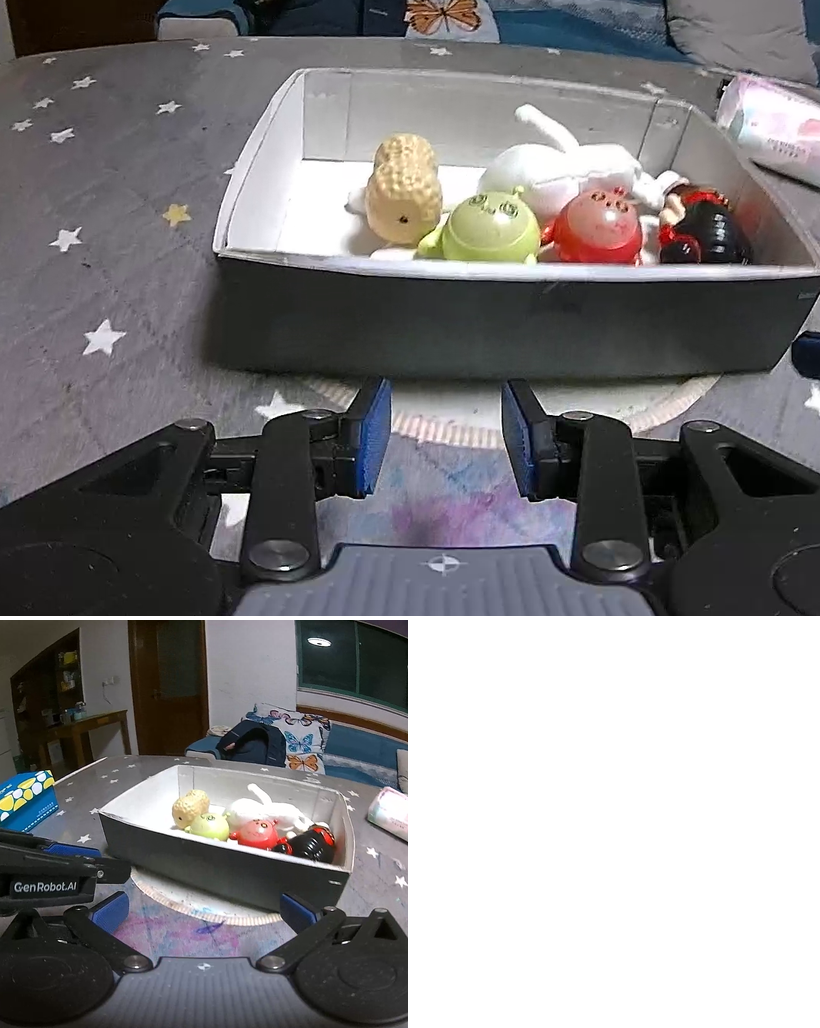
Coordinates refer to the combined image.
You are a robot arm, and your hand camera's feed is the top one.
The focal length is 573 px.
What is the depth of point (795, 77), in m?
1.73
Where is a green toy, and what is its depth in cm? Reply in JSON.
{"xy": [486, 232], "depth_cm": 27.3}
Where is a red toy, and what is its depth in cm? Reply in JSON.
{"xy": [597, 228], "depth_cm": 28.7}
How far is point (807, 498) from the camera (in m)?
0.06
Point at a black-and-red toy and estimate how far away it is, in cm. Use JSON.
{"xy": [705, 228], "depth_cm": 28.6}
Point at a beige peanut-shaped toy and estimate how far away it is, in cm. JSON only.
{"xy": [404, 189], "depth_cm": 28.4}
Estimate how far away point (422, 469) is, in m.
0.23
